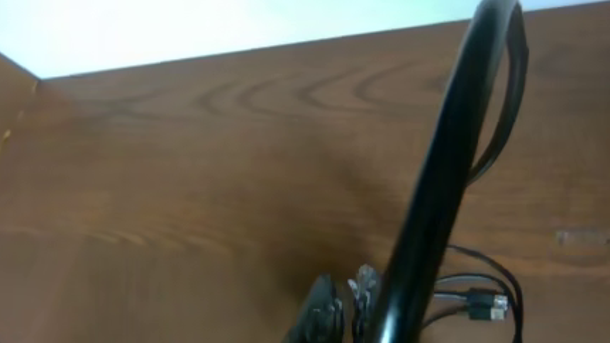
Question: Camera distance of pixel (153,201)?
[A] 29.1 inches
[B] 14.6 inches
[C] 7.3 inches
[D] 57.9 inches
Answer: A

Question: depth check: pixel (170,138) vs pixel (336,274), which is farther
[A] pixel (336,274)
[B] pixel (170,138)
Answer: B

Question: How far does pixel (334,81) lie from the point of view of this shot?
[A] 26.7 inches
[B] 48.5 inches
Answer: A

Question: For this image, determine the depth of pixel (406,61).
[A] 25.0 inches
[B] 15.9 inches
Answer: A

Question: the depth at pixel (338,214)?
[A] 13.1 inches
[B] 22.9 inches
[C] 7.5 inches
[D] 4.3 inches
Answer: B

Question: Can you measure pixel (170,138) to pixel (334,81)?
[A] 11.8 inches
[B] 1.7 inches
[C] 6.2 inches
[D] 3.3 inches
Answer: A

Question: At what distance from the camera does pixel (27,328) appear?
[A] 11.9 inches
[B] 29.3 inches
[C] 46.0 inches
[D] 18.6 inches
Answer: B

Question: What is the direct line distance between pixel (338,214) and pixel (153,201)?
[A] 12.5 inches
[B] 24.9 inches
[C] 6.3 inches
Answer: A

